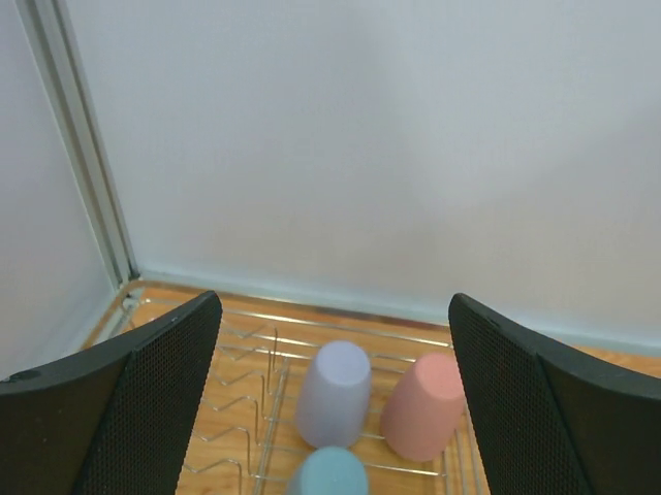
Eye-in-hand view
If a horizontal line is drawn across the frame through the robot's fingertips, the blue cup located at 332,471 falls below it.
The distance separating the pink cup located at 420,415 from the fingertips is 11.1 inches.
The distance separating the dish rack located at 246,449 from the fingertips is 14.3 inches.
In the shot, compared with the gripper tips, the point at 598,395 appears lower.
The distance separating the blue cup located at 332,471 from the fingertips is 8.6 inches.
